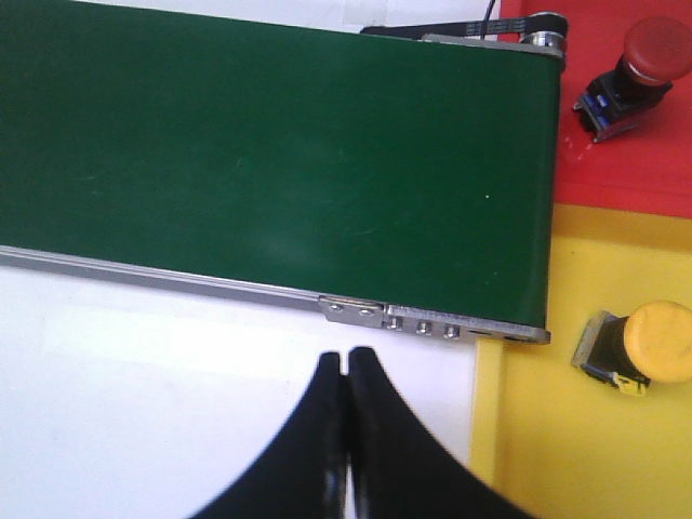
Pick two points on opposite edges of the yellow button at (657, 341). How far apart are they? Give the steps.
Real span ≈ 3.6 cm
Opposite edges: (657, 302), (657, 381)
Apparent span = 381 - 302 = 79 px
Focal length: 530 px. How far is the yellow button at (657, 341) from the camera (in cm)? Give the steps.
Depth = focal length · real span / apparent span = 530 · 3.6 / 79 = 24.2 cm
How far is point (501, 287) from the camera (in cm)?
26.1
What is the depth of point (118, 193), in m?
0.279
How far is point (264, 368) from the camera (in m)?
0.322
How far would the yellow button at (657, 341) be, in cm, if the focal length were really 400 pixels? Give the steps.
Depth = focal length · real span / apparent span = 400 · 3.6 / 79 = 18.2 cm
